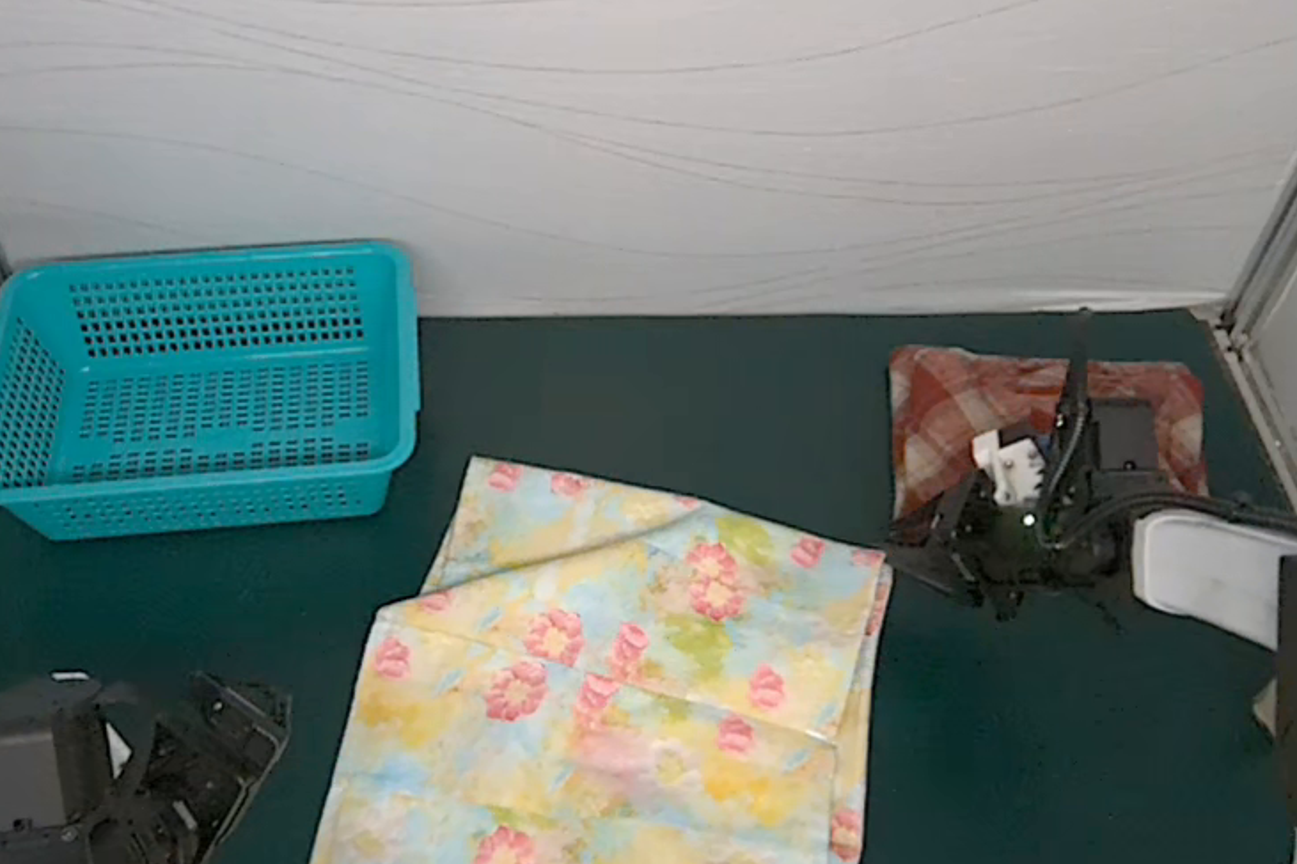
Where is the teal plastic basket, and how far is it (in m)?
(263, 387), 1.188 m
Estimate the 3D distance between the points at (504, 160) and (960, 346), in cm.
45.0
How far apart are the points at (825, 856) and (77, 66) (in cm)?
84.0
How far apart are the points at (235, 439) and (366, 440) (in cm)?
11.7
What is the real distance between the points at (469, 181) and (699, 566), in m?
0.397
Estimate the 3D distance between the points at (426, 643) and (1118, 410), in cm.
51.8
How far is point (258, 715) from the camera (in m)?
0.721
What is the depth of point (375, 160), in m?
1.126
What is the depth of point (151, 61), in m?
1.049
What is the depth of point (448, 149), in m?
1.115
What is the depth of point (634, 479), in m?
1.092
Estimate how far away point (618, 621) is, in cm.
99.2
